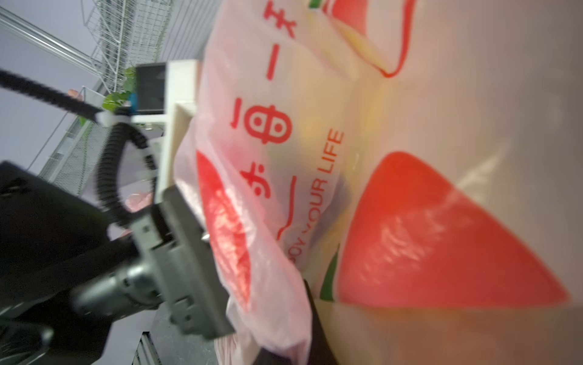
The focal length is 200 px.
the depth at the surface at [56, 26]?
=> 570 mm
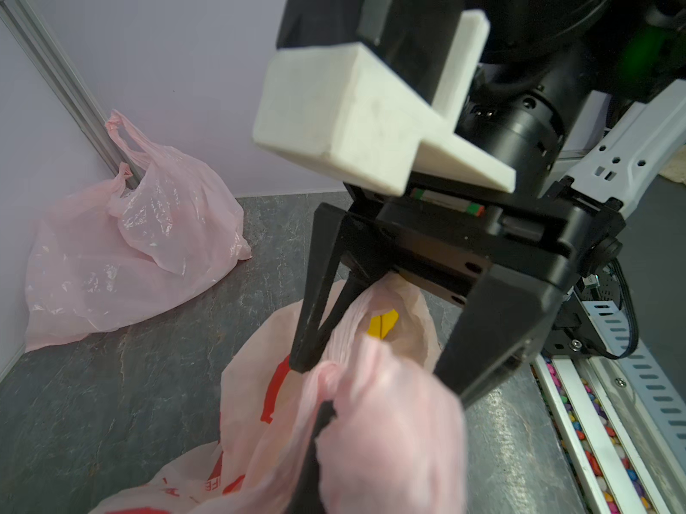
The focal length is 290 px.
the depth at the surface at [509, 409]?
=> 329 mm
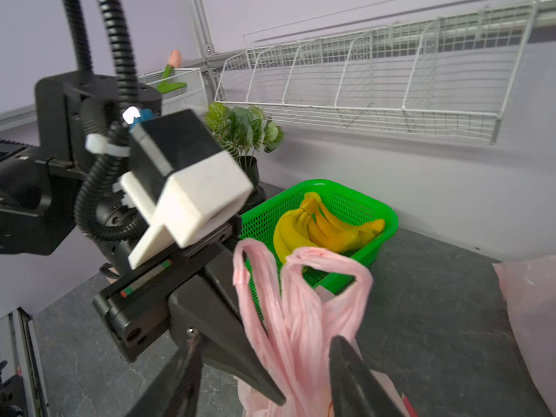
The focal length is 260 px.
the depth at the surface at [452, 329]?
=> 428 mm
